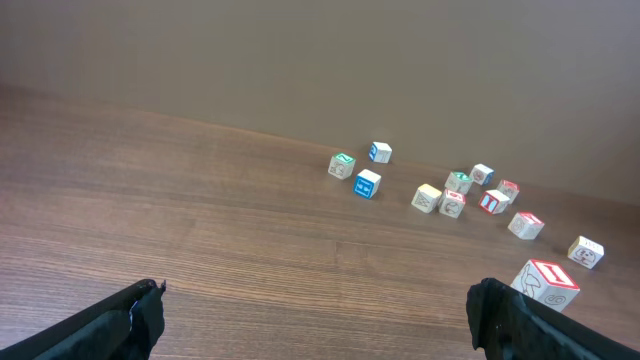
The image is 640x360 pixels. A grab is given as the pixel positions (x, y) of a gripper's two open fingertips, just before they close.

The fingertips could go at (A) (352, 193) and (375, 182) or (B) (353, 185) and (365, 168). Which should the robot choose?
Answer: A

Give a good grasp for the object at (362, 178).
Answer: [[351, 181], [380, 196]]

